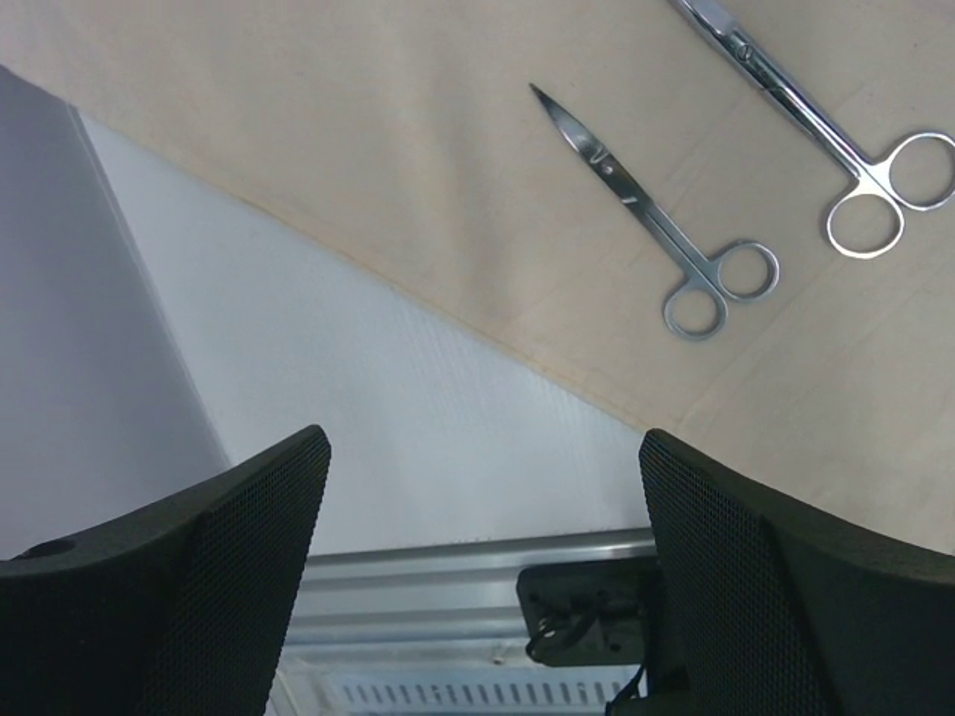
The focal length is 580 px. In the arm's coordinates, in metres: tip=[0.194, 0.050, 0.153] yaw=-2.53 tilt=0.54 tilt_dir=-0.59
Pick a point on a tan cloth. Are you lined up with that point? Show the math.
Tan cloth: at (382, 126)
Where the gripper would land: (548, 302)
Error right in the picture ≈ -0.077 m
Error up in the picture ≈ 0.078 m
Picture right, in the arm's axes = (cos(yaw), sin(yaw)) = (cos(-2.53), sin(-2.53)) = (-0.819, -0.574)
Picture up, in the arm's axes = (-sin(yaw), cos(yaw)) = (0.574, -0.819)
Move = error right · picture right + error up · picture up = -0.077 · (-0.819, -0.574) + 0.078 · (0.574, -0.819) = (0.108, -0.020) m
Target = tip + move = (0.194, 0.050) + (0.108, -0.020) = (0.302, 0.030) m
Length of the move = √(0.108² + (-0.020)²) = 0.110 m
Lined up (within 0.02 m)? 0.110 ≥ 0.02, so no
